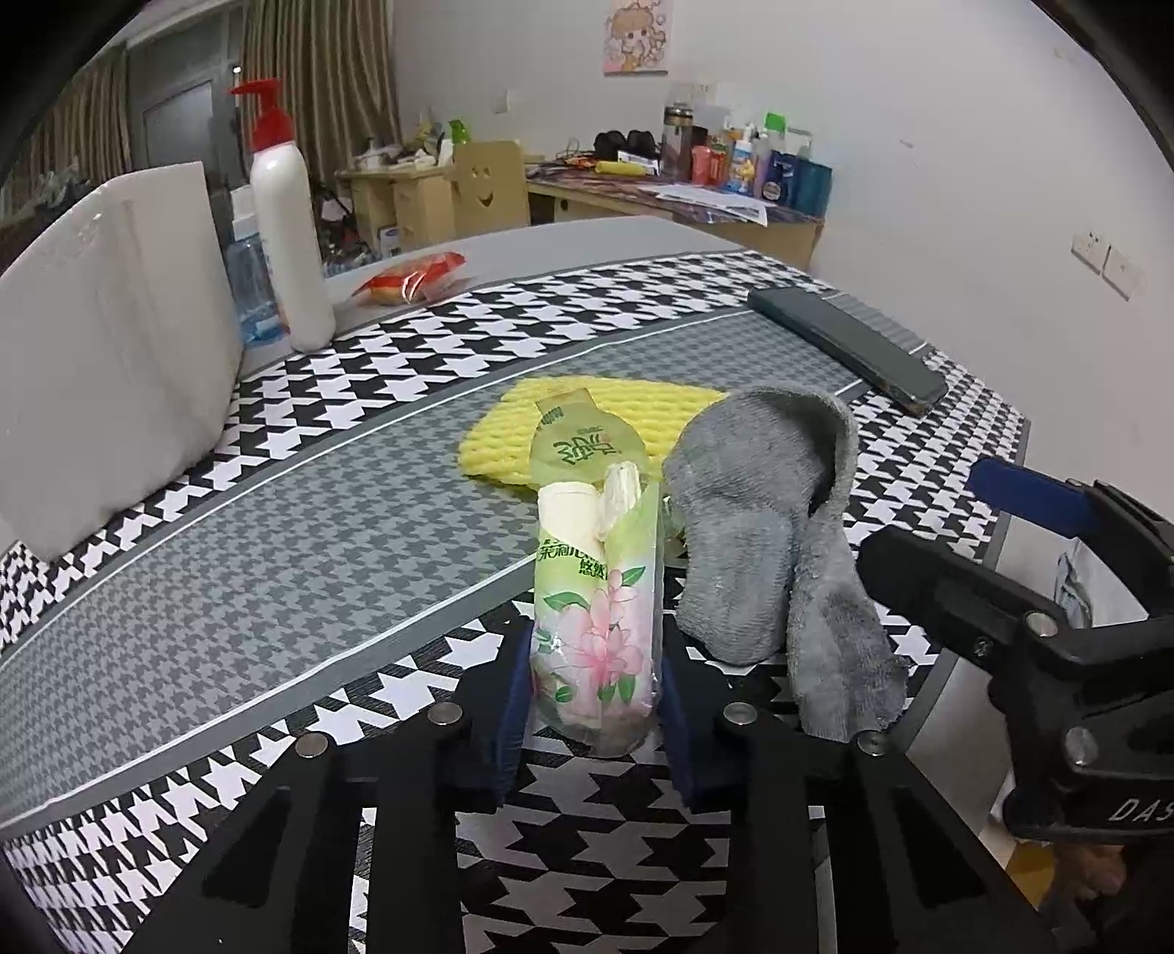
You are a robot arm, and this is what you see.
How wide is the green floral tissue pack from the gripper's point of view?
[a] 3.3 centimeters
[b] 6.4 centimeters
[c] 1.7 centimeters
[d] 12.6 centimeters
=> a
How far is the grey fuzzy sock from where the picture was taken?
[a] 12.4 centimeters
[b] 5.7 centimeters
=> a
